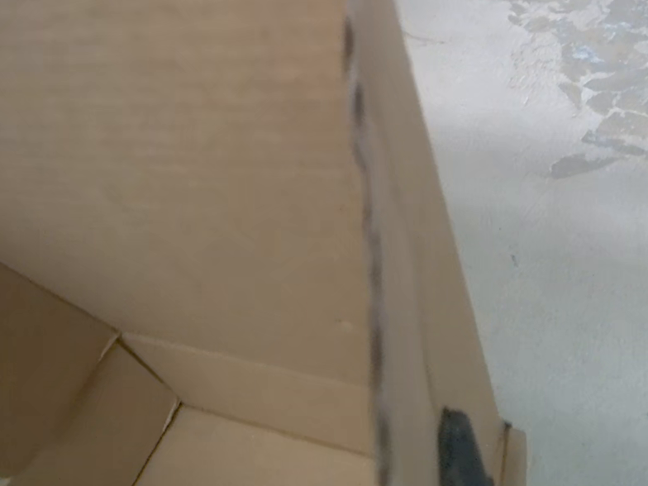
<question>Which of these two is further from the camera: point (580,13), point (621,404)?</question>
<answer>Point (580,13) is farther.</answer>
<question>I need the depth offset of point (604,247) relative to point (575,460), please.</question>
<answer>About 4.0 cm further away.</answer>
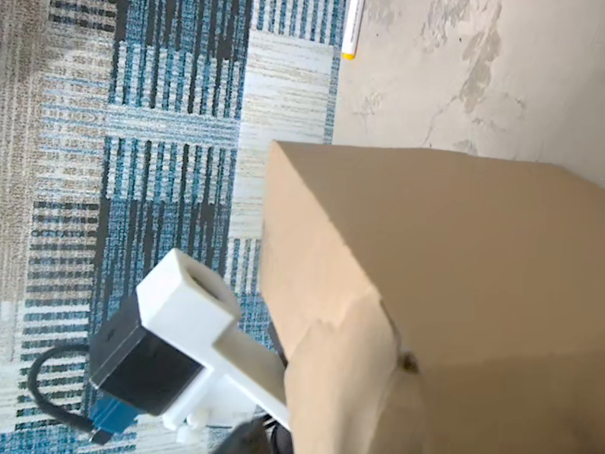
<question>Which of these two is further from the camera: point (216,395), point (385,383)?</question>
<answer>Point (216,395) is farther.</answer>
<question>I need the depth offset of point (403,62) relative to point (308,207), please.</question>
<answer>About 30.5 cm further away.</answer>
